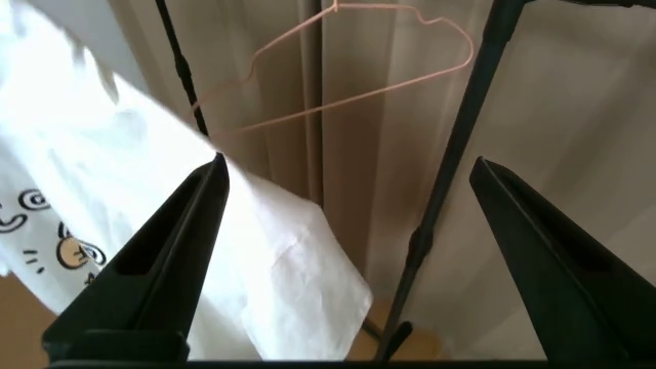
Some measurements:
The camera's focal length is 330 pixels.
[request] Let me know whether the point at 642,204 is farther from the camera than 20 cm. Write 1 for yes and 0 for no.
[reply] 1
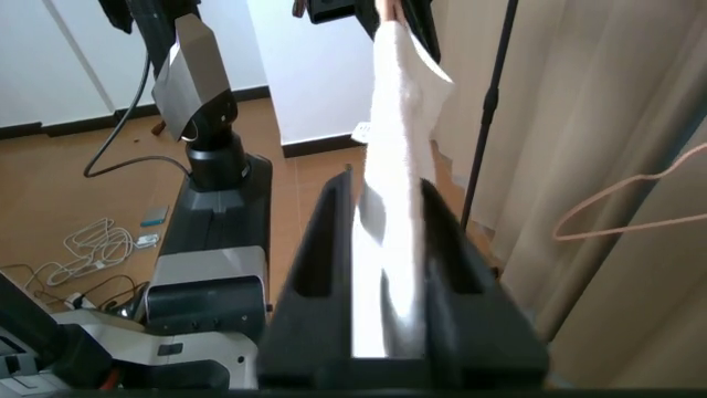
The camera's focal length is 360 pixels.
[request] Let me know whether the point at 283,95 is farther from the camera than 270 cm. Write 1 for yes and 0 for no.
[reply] 0
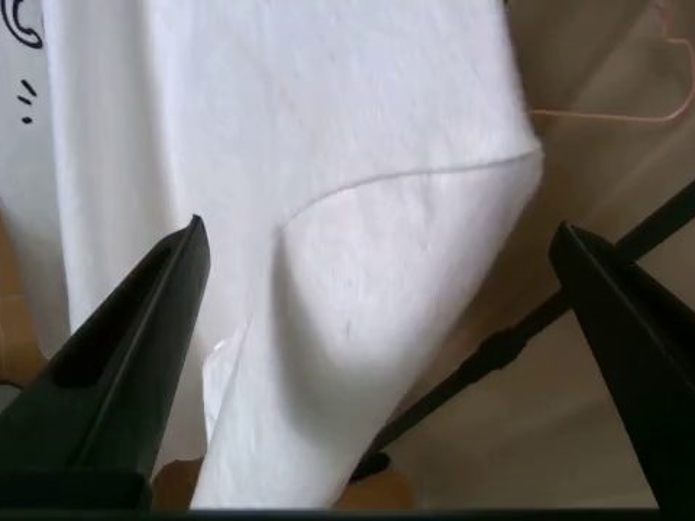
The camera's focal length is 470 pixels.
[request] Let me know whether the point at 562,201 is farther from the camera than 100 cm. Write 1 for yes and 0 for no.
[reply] 0
